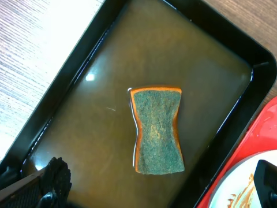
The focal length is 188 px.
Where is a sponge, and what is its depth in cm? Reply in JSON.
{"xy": [157, 130], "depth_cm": 19.3}
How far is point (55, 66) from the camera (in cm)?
20.9
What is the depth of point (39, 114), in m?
0.184
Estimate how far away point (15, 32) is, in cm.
20.2
